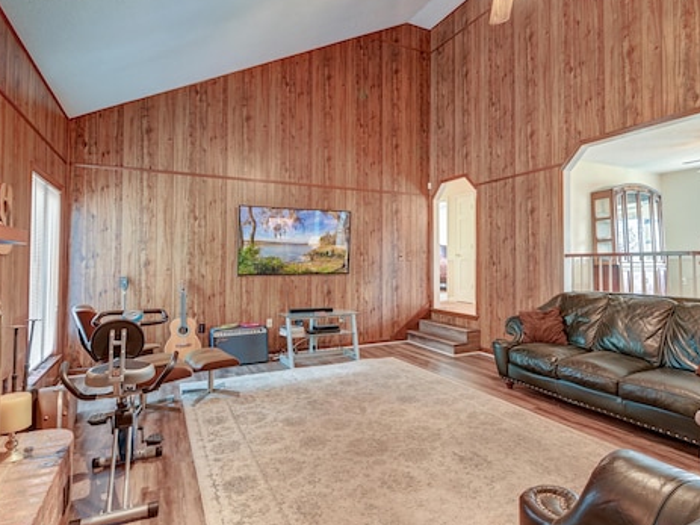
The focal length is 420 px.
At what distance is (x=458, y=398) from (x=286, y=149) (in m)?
3.99

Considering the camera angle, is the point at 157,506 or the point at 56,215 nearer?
the point at 157,506

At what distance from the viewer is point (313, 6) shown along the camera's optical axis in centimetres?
421

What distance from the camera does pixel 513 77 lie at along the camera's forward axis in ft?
17.8

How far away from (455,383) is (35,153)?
14.0ft

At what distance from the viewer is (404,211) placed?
6.76m

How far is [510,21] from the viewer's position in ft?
18.0

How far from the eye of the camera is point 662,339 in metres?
3.45

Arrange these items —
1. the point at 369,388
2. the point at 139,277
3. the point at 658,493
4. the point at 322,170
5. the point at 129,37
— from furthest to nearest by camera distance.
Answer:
the point at 322,170
the point at 139,277
the point at 369,388
the point at 129,37
the point at 658,493

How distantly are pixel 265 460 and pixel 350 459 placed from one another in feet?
1.79

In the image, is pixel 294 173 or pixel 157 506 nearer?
pixel 157 506

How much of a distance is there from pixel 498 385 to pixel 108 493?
3.46 meters

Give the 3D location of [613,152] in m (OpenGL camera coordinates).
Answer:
(4.06, 1.70, -6.18)

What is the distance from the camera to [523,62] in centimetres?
529

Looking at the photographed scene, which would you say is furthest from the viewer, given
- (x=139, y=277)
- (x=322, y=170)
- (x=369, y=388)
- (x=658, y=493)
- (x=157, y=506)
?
(x=322, y=170)

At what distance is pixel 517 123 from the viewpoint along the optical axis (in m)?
5.39

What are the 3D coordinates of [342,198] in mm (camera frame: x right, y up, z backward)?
(-100, 964, -6247)

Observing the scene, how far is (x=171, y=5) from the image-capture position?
2996 mm

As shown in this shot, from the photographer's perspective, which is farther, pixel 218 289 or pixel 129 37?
pixel 218 289

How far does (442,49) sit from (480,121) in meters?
1.70

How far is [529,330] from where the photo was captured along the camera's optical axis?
4.25 meters

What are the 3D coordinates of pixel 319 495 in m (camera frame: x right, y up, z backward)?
(-0.16, -1.28, -2.34)

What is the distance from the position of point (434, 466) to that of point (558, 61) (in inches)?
188
